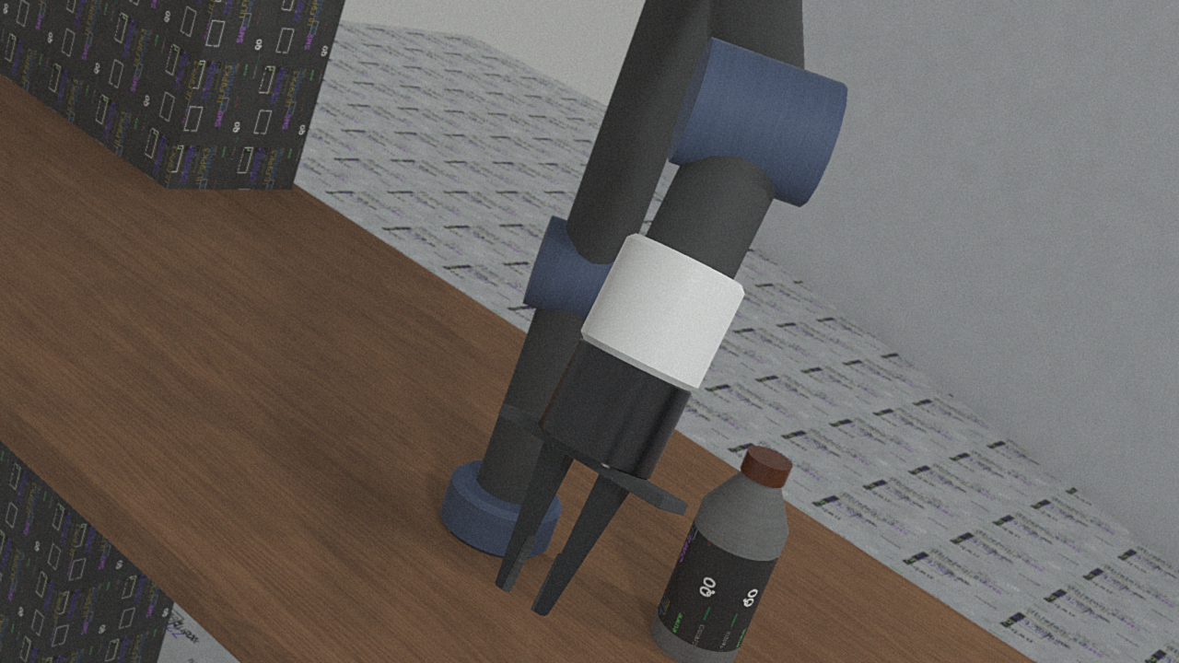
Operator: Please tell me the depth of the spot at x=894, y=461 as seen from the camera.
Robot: Approximately 3.71 m.
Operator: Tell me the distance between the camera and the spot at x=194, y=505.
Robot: 0.95 m from the camera.
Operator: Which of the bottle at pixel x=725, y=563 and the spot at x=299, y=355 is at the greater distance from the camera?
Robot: Farther: the spot at x=299, y=355
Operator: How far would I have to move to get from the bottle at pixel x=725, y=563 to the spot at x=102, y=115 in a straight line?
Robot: approx 0.87 m
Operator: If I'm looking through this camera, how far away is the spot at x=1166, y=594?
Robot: It's roughly 3.52 m from the lens.
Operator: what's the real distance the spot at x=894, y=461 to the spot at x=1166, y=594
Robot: Estimated: 0.68 m.
